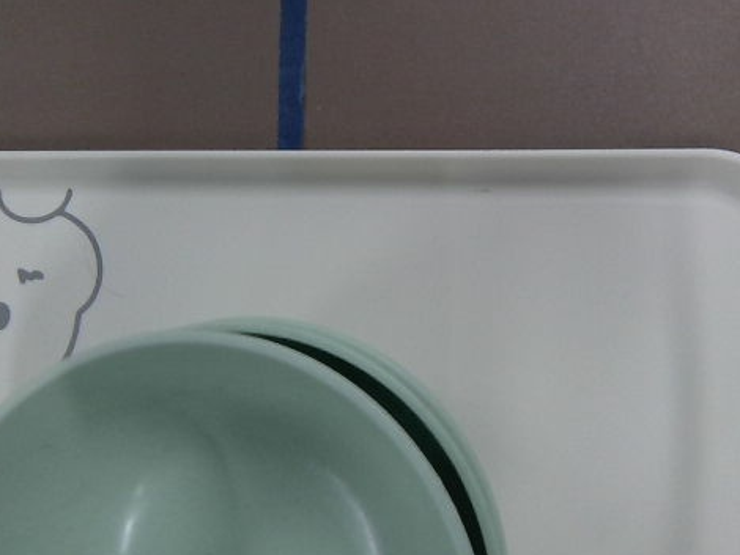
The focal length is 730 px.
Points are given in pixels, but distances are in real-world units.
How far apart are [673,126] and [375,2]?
0.384 feet

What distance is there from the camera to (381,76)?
26.6 cm

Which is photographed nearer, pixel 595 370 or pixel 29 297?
pixel 595 370

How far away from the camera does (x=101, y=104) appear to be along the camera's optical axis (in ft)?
0.932

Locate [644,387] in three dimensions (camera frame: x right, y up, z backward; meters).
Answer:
(0.093, -0.037, -0.242)

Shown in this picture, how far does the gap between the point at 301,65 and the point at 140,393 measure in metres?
0.132

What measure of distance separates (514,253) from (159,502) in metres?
0.140

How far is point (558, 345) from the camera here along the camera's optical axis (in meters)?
0.248

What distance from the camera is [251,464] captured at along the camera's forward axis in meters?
0.226

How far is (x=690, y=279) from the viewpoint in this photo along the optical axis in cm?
24.2

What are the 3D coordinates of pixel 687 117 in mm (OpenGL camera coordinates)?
(110, 56, -246)

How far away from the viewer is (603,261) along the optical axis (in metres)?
0.247

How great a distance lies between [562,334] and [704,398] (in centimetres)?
5.1

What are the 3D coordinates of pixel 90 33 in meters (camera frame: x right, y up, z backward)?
(-0.108, 0.095, -0.287)

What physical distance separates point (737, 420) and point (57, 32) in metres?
0.288

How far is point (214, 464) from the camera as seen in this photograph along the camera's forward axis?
227 millimetres

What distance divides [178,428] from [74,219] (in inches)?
4.10

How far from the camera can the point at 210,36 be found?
0.279 meters

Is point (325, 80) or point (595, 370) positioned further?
point (325, 80)

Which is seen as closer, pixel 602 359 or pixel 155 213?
pixel 602 359

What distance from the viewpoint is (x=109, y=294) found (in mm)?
277
